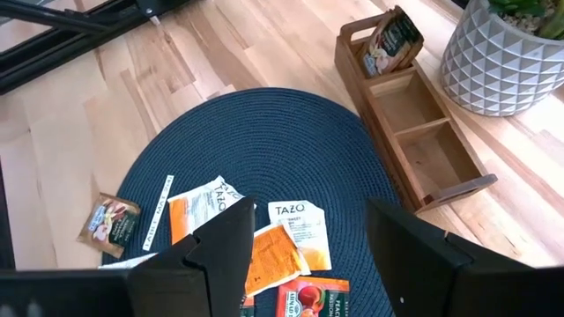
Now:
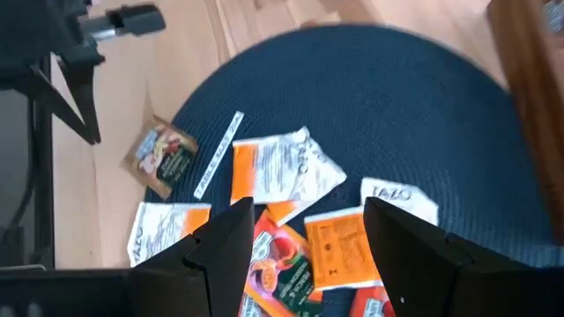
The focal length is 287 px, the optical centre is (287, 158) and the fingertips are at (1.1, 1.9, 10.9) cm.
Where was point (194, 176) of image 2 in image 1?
[140, 234]
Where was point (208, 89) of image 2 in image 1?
[141, 163]
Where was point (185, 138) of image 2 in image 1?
[129, 205]
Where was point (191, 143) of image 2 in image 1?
[134, 208]
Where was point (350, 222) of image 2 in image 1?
[264, 237]
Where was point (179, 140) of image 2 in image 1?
[124, 207]
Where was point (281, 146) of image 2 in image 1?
[204, 194]
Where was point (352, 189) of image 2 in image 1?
[262, 213]
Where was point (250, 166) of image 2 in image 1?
[183, 214]
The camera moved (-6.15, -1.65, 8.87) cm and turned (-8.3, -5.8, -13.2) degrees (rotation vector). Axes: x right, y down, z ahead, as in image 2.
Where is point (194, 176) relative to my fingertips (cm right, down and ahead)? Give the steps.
Match in image 1: (140, 234)
Lens distortion: small
Corrected for the turn = (140, 234) rotated by (8.3, 5.8, 13.2) degrees = (169, 159)
Parallax in x = 169 − 194 = -25 px
Pixels from centre = 169 − 287 = -118 px
Depth = (focal length × move right − pixels from centre × move ahead) / parallax = (287 × (-6.15) − (-118) × 8.87) / (-25) = (-1765.05 − (-1046.66)) / (-25) = -718.39 / (-25) = 28.7 cm
Right of the camera = (x − centre x) × depth / focal length = (194 − 287) × 28.7 / 287 = -9.3 cm
Down from the camera = (y − centre y) × depth / focal length = (176 − 158) × 28.7 / 287 = 1.8 cm
From the fingertips = (right, down, depth) − fingertips = (-9.3, 1.8, 28.7) − (1.1, 1.9, 10.9) = (-10.4, -0.1, 17.8) cm
Between the fingers? no
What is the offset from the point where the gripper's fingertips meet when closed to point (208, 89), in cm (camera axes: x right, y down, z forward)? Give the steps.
Match in image 1: (141, 163)
Lens distortion: small
Corrected for the turn = (141, 163) rotated by (8.3, 5.8, 13.2) degrees = (181, 93)
Parallax in x = 181 − 208 = -27 px
Pixels from centre = 181 − 287 = -106 px
Depth = (focal length × move right − pixels from centre × move ahead) / parallax = (287 × (-6.15) − (-106) × 8.87) / (-27) = (-1765.05 − (-940.22)) / (-27) = -824.83 / (-27) = 30.5 cm
Right of the camera = (x − centre x) × depth / focal length = (208 − 287) × 30.5 / 287 = -8.4 cm
Down from the camera = (y − centre y) × depth / focal length = (89 − 158) × 30.5 / 287 = -7.3 cm
From the fingertips = (right, down, depth) − fingertips = (-8.4, -7.3, 30.5) − (1.1, 1.9, 10.9) = (-9.5, -9.2, 19.6) cm
Between the fingers? no
